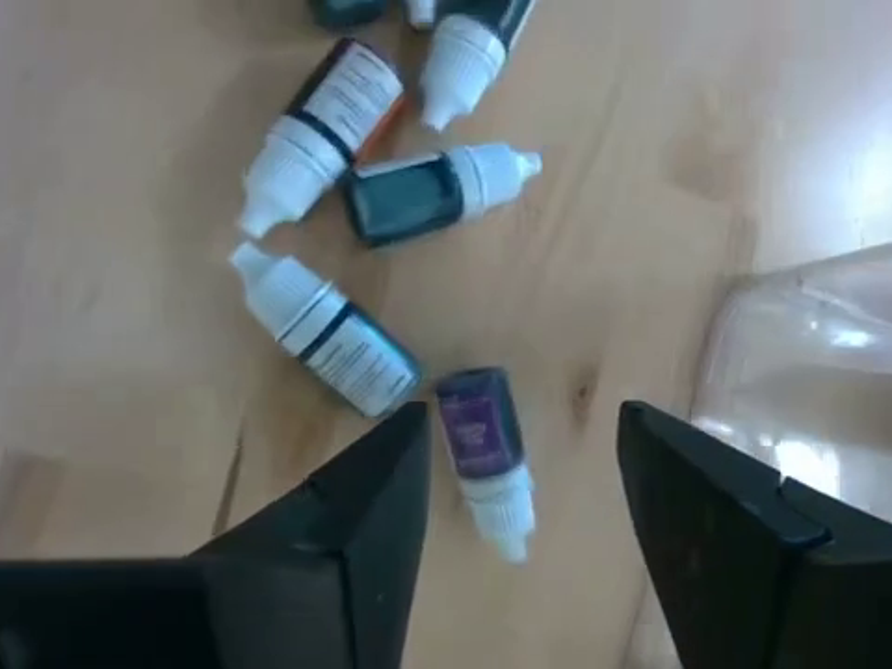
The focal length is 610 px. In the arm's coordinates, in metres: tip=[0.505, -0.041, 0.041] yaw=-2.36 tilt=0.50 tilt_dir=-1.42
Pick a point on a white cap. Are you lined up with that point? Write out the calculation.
White cap: pixel (500, 508)
Going straight down, the gripper lands at: (483, 418)
Error right in the image ≈ 0.006 m
Error up in the image ≈ -0.021 m
Image right, in the arm's axes = (cos(yaw), sin(yaw)) = (cos(-2.36), sin(-2.36)) = (-0.710, -0.704)
Image up, in the arm's axes = (-sin(yaw), cos(yaw)) = (0.704, -0.710)
Move = error right × image right + error up × image up = 0.006 × (-0.710, -0.704) + (-0.021) × (0.704, -0.710) = (-0.019, 0.011) m
Goal = tip + move = (0.505, -0.041) + (-0.019, 0.011) = (0.486, -0.030) m
Length of the move = √((-0.019)² + 0.011²) = 0.022 m
Lined up (within 0.02 m)? 0.022 ≥ 0.02, so no
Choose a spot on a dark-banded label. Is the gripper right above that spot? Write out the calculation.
Dark-banded label: pixel (326, 335)
Going straight down, the gripper lands at: (483, 418)
Error right in the image ≈ -0.036 m
Error up in the image ≈ 0.019 m
Image right, in the arm's axes = (cos(yaw), sin(yaw)) = (cos(-2.36), sin(-2.36)) = (-0.710, -0.704)
Image up, in the arm's axes = (-sin(yaw), cos(yaw)) = (0.704, -0.710)
Move = error right × image right + error up × image up = -0.036 × (-0.710, -0.704) + 0.019 × (0.704, -0.710) = (0.039, 0.012) m
Goal = tip + move = (0.505, -0.041) + (0.039, 0.012) = (0.544, -0.029) m
Length of the move = √(0.039² + 0.012²) = 0.041 m
Lined up (within 0.02 m)? 0.041 ≥ 0.02, so no
